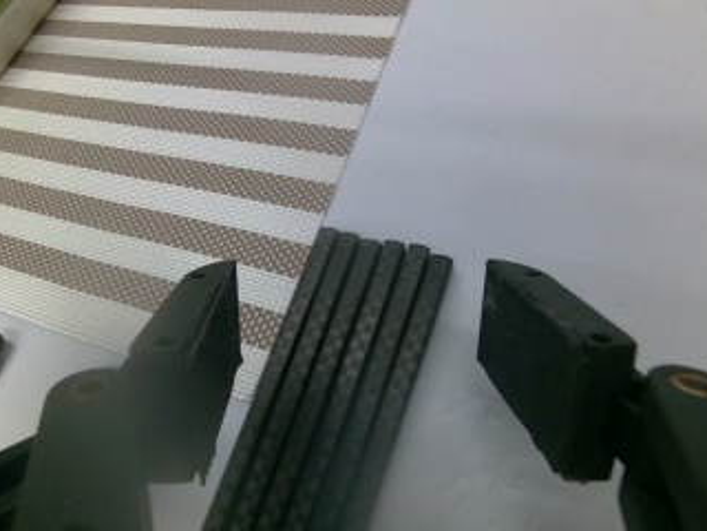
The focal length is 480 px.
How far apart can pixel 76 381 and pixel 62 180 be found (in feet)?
0.464

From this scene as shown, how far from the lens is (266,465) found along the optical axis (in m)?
0.115

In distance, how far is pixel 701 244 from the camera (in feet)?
0.418

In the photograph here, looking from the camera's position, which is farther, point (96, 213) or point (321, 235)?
point (96, 213)

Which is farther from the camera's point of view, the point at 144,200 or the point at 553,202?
the point at 144,200

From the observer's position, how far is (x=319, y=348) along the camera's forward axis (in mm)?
128

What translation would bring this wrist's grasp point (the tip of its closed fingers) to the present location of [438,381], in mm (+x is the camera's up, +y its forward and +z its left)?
(-23, 9, -20)

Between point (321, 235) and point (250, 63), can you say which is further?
point (250, 63)

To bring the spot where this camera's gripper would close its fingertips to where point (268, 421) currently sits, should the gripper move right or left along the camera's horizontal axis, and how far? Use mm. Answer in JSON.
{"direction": "left", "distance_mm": 22}

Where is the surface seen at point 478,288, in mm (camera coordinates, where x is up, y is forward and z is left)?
(-6, 131, -33)

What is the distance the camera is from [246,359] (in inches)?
5.20

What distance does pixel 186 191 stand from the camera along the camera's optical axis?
16.2cm

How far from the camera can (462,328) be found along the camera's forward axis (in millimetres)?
127

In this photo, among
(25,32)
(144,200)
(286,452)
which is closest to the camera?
(286,452)

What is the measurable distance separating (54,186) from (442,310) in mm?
151

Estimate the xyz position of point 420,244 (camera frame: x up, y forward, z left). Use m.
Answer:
(0.006, 0.140, -0.019)

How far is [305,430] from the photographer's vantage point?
11.7cm

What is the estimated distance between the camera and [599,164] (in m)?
0.142

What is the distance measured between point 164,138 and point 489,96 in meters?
0.117

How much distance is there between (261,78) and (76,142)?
0.079 m

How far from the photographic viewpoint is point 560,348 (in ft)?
0.242

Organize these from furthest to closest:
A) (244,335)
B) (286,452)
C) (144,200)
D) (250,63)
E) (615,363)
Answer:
1. (250,63)
2. (144,200)
3. (244,335)
4. (286,452)
5. (615,363)

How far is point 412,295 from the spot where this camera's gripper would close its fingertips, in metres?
0.021

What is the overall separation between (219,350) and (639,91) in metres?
0.147

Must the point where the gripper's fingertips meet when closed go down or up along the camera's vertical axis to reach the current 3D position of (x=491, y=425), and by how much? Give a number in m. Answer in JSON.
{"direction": "down", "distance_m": 0.032}

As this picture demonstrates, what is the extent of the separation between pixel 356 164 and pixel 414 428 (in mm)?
83

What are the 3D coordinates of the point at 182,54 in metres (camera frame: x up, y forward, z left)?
(0.089, 0.197, 0.072)
